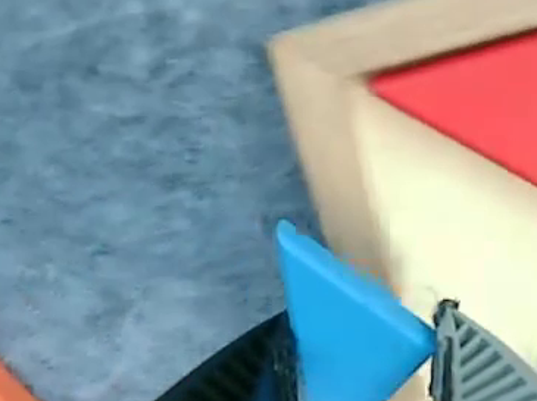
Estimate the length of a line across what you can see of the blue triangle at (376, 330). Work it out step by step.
True size ≈ 2.4 cm
Edge pixels: (297, 343), (424, 323)
Size in pixels = sqrt((424 - 297)^2 + (343 - 323)^2) = 129 px
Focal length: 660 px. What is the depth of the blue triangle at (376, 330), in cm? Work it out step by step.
Distance from the camera = focal length * true size / size in pixels = 660 * 2.4 / 129 = 12.3 cm
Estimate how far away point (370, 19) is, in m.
0.108
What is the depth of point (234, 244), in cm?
13.5
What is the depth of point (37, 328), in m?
0.144
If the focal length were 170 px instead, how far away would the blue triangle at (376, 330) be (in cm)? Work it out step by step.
Distance from the camera = focal length * true size / size in pixels = 170 * 2.4 / 129 = 3.2 cm
